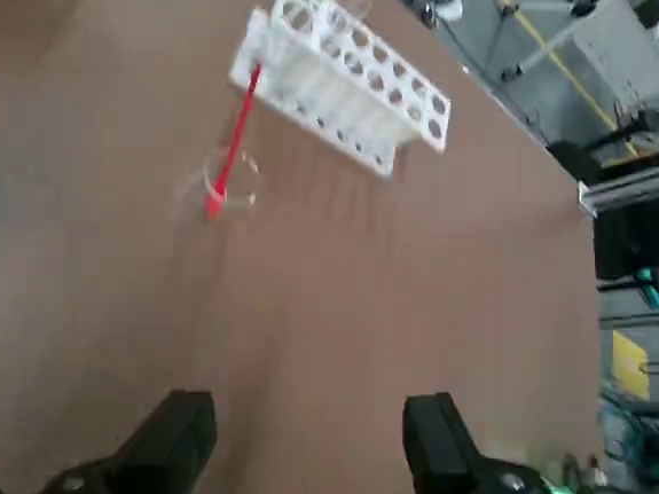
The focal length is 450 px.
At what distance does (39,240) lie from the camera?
1.084 ft

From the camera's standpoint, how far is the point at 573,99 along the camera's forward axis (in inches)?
113.28

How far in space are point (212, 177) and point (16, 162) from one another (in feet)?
0.492

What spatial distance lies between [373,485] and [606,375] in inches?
100.68

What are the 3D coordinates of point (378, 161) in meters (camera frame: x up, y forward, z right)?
(0.107, 0.555, 0.062)

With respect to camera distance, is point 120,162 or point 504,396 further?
point 504,396

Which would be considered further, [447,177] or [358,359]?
[447,177]

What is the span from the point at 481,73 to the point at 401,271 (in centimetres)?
204.5

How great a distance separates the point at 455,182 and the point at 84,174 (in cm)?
47.9

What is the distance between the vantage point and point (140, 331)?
1.169ft

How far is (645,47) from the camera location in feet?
7.006

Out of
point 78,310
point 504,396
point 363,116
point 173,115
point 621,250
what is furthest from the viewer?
point 621,250

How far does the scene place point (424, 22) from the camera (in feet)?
6.668

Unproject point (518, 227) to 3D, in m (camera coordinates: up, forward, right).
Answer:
(0.032, 0.725, 0.313)

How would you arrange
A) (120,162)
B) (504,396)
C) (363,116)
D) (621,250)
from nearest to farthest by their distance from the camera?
(120,162) < (363,116) < (504,396) < (621,250)

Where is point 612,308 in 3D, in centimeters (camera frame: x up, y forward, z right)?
(-37.0, 257.4, 169.3)

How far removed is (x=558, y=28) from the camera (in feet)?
9.794

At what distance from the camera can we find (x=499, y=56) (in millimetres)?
2389

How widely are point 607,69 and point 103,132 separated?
2.640 meters

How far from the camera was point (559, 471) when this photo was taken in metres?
0.651

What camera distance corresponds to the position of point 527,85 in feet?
8.280

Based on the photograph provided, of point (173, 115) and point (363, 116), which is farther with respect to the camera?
point (363, 116)

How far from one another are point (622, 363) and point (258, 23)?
2.935 m
